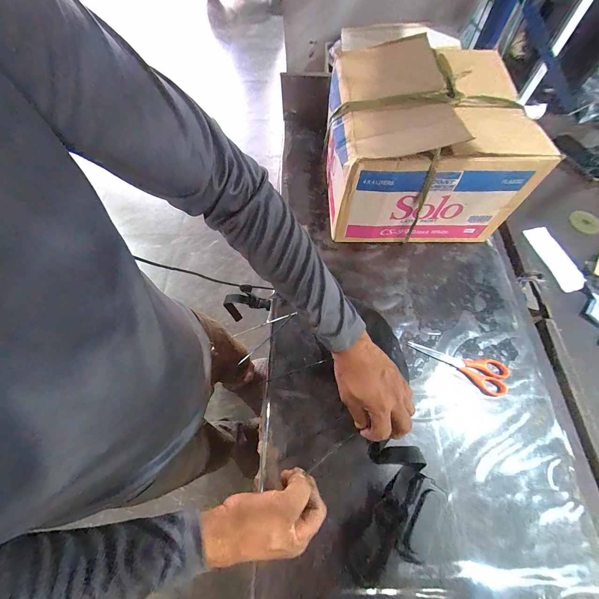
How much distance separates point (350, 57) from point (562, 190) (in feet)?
2.046

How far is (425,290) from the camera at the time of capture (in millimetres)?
592

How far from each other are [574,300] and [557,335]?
3.66 inches

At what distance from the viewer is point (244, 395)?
4.181 feet

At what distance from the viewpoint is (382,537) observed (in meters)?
0.395

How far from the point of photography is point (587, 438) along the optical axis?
0.461 m

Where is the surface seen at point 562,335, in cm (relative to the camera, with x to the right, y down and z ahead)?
(53.1, 7.2, 54.8)

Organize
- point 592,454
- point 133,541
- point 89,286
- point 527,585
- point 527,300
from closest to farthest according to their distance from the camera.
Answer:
1. point 89,286
2. point 133,541
3. point 527,585
4. point 592,454
5. point 527,300

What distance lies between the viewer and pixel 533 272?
61.1 centimetres

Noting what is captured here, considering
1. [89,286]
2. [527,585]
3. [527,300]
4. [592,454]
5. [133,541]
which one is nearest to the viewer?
[89,286]

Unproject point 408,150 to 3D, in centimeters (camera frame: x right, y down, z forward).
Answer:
(18.4, -25.1, 45.6)

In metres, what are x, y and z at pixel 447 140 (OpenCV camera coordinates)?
(0.241, -0.257, 0.439)

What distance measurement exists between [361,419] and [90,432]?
319 millimetres

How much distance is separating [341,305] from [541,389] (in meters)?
0.440

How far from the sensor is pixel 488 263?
24.25 inches

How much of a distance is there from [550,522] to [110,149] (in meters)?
0.739

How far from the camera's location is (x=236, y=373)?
0.926 m

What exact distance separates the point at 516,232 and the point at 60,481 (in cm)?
87.1

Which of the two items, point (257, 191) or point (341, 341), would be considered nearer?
point (257, 191)

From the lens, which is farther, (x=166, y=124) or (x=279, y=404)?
(x=279, y=404)

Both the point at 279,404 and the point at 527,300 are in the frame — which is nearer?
the point at 279,404

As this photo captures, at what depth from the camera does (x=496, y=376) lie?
50.8cm

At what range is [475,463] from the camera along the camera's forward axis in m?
0.451
